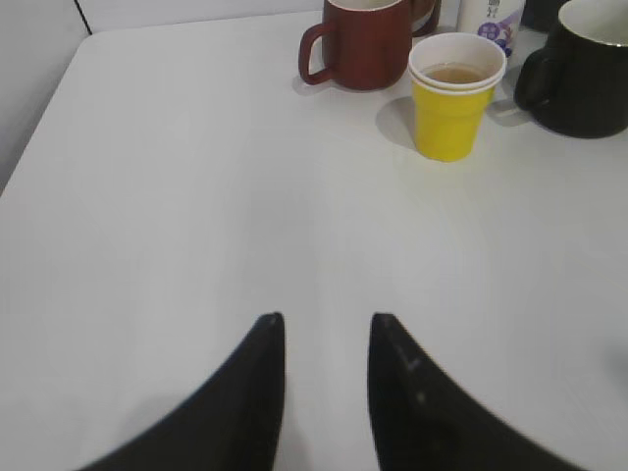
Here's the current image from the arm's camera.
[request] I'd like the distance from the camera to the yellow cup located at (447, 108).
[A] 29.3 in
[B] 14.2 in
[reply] B
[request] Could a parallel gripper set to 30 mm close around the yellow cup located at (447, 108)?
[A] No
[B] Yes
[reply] A
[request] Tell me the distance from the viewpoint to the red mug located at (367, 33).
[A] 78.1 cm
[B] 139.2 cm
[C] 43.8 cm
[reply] C
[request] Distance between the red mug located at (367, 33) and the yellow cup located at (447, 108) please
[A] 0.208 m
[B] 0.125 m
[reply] B
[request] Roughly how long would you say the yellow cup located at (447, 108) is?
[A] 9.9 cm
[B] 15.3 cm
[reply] A
